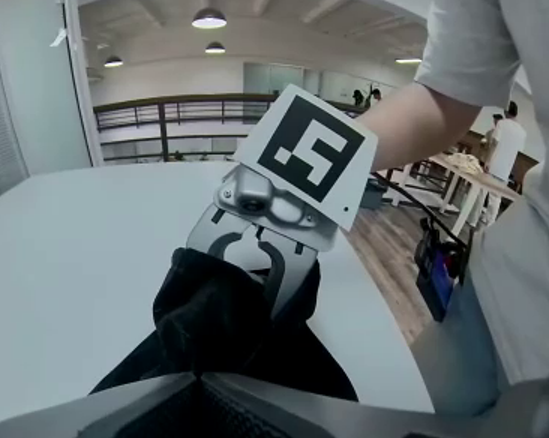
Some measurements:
[request] what depth is the spot at 87,302 at
(A) 3.7 in
(B) 2.5 in
(C) 5.4 in
(D) 7.9 in
[reply] D
[request] Is the spot at 101,155 nearer the camera than the spot at 384,215, or is it the reverse?
(A) the spot at 101,155
(B) the spot at 384,215
[reply] A
[request] From this vantage point, how far off is the spot at 323,222?
(A) 15.3 in
(B) 7.5 in
(C) 10.7 in
[reply] B
[request] Straight-line distance, the spot at 384,215 to the spot at 96,261?
(A) 14.0 in
(B) 56.6 in
(C) 28.2 in
(D) 113.7 in
[reply] D
[request] Is the spot at 96,261 more in the foreground than the spot at 264,242?
(A) No
(B) Yes
[reply] A
[request] Let me know the depth of the spot at 249,83.
(A) 204.2 in
(B) 34.1 in
(C) 112.5 in
(D) 61.9 in
[reply] A
[request] Any idea how far the spot at 264,242 is from the spot at 101,155?
(A) 52.0 in
(B) 14.8 in
(C) 97.5 in
(D) 27.8 in
[reply] C
